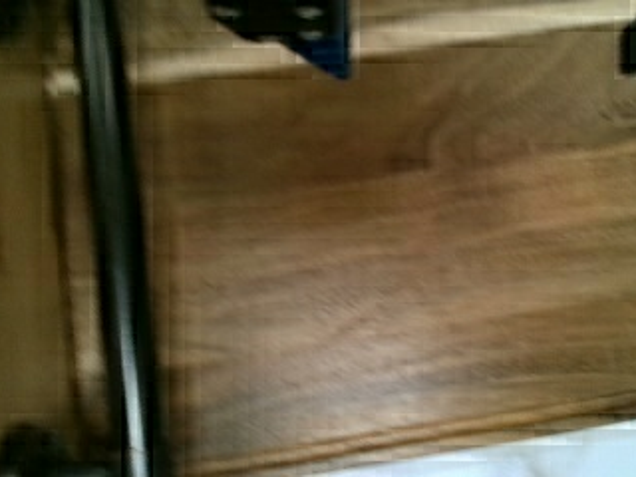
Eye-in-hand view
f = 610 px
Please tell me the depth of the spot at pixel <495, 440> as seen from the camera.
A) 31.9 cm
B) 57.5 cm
A)
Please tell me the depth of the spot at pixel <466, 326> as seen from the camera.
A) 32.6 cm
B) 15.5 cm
A)
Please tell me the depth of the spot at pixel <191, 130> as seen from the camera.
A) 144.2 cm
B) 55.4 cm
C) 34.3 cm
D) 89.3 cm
C)
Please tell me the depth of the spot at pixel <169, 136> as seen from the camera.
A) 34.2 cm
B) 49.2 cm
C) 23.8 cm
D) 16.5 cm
A)
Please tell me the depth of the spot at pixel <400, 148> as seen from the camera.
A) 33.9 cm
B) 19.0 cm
A)
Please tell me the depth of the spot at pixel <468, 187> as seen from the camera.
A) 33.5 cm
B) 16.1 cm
A)
